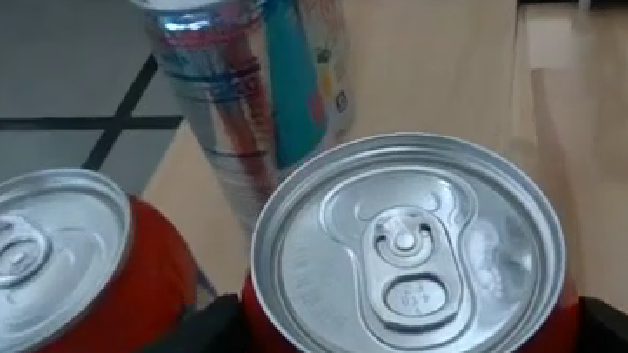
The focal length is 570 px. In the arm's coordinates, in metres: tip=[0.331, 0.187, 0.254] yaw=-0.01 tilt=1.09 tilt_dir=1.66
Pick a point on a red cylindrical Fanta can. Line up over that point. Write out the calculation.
Red cylindrical Fanta can: pixel (409, 322)
Where the gripper would land: (422, 329)
Error right in the image ≈ -0.001 m
Error up in the image ≈ -0.012 m
Image right, in the arm's axes = (cos(yaw), sin(yaw)) = (cos(-0.01), sin(-0.01)) = (1.000, -0.010)
Image up, in the arm's axes = (-sin(yaw), cos(yaw)) = (0.010, 1.000)
Move = error right · image right + error up · image up = -0.001 · (1.000, -0.010) + (-0.012) · (0.010, 1.000) = (-0.001, -0.012) m
Goal = tip + move = (0.331, 0.187) + (-0.001, -0.012) = (0.330, 0.175) m
Distance to move = √((-0.001)² + (-0.012)²) = 0.012 m
Lined up already (within 0.02 m)? 0.012 < 0.02, so yes
